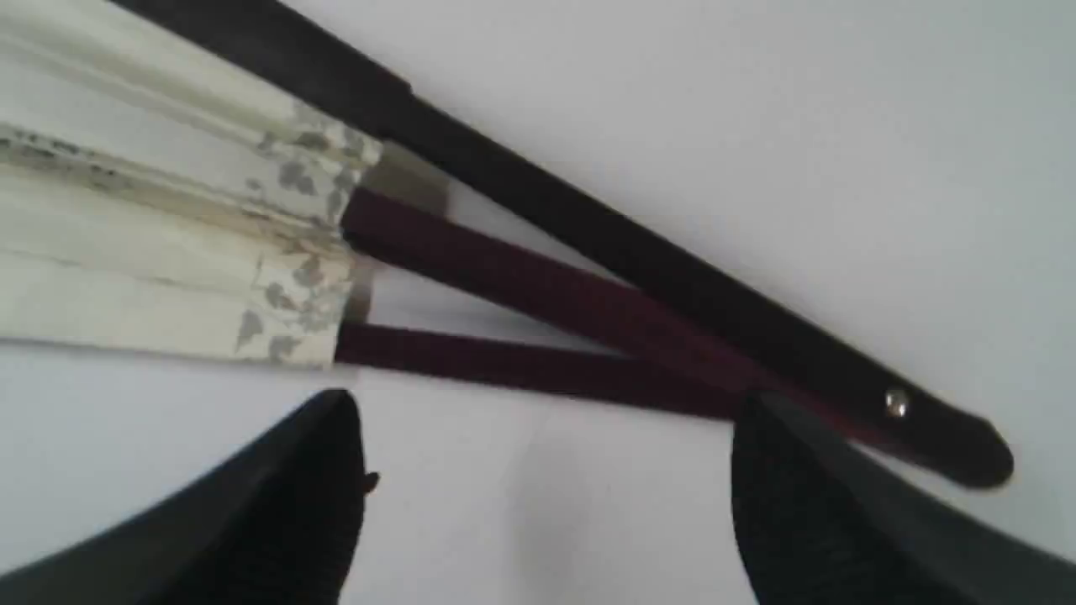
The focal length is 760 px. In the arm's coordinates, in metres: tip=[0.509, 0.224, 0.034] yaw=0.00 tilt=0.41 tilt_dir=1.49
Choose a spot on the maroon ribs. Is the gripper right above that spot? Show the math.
Maroon ribs: at (539, 294)
Where the gripper would land: (536, 403)
Gap right in the image ≈ -0.001 m
Gap up in the image ≈ 0.024 m
Image right, in the arm's axes = (cos(yaw), sin(yaw)) = (cos(0.00), sin(0.00)) = (1.000, 0.000)
Image up, in the arm's axes = (-sin(yaw), cos(yaw)) = (0.000, 1.000)
Move = gap right * image right + gap up * image up = -0.001 * (1.000, 0.000) + 0.024 * (0.000, 1.000) = (-0.001, 0.024) m
Goal = tip + move = (0.509, 0.224) + (-0.001, 0.024) = (0.508, 0.248) m
Length of the move = sqrt((-0.001)^2 + 0.024^2) = 0.024 m
Lined up (within 0.02 m)? 0.024 >= 0.02, so no
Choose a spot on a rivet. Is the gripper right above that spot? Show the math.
Rivet: at (897, 402)
Where the gripper would land: (536, 403)
Gap right in the image ≈ 0.069 m
Gap up in the image ≈ 0.004 m
Image right, in the arm's axes = (cos(yaw), sin(yaw)) = (cos(0.00), sin(0.00)) = (1.000, 0.000)
Image up, in the arm's axes = (-sin(yaw), cos(yaw)) = (0.000, 1.000)
Move = gap right * image right + gap up * image up = 0.069 * (1.000, 0.000) + 0.004 * (0.000, 1.000) = (0.069, 0.004) m
Goal = tip + move = (0.509, 0.224) + (0.069, 0.004) = (0.578, 0.228) m
Length of the move = sqrt(0.069^2 + 0.004^2) = 0.069 m
Lined up (within 0.02 m)? 0.069 >= 0.02, so no
